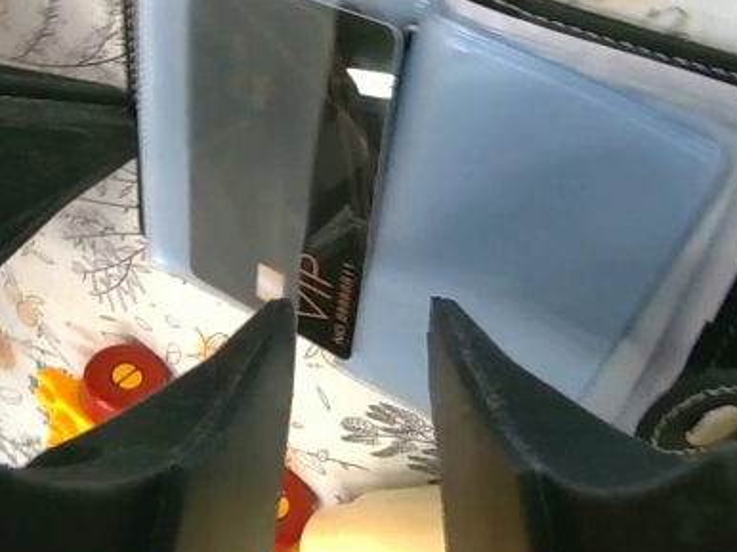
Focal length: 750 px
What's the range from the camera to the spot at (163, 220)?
Roughly 20.4 cm.
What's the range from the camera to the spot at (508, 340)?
Roughly 16.4 cm.
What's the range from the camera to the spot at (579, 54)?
Roughly 12.7 cm.
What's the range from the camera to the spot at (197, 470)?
Roughly 7.0 cm.
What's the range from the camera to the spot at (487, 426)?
Roughly 8.7 cm.
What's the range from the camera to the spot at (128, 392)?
Roughly 24.8 cm.
